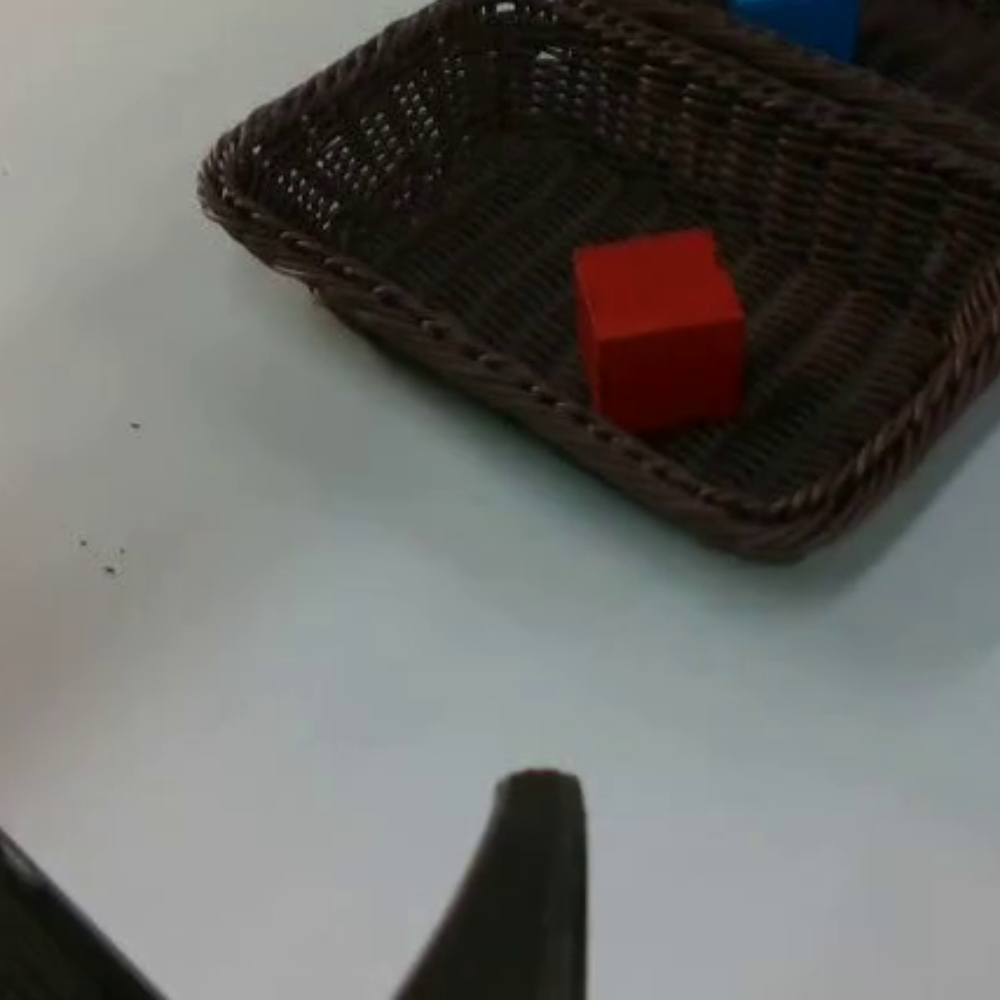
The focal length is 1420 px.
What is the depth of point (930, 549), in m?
0.488
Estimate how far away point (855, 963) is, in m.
0.396
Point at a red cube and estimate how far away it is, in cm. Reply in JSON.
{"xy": [656, 303], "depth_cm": 48.3}
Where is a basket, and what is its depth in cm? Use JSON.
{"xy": [523, 122], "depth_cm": 63.2}
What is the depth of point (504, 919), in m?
0.088
